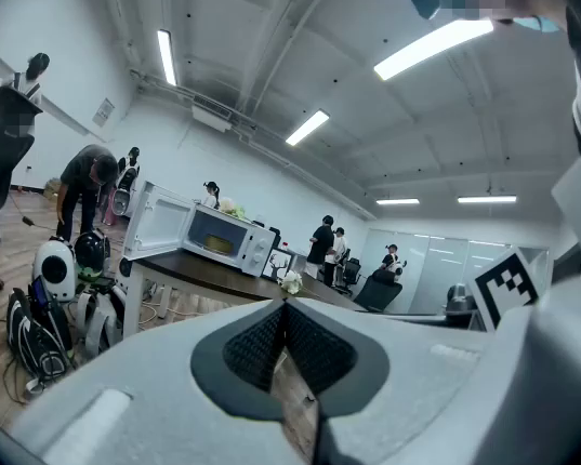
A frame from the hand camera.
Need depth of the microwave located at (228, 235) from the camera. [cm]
104.2 centimetres, roughly.

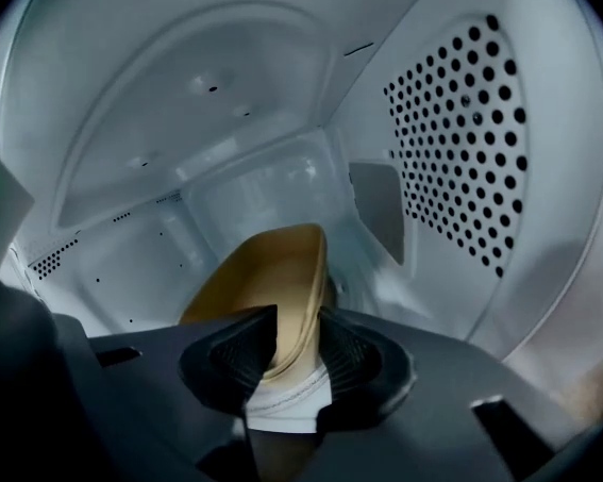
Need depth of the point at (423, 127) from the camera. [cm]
4.4 centimetres, roughly.

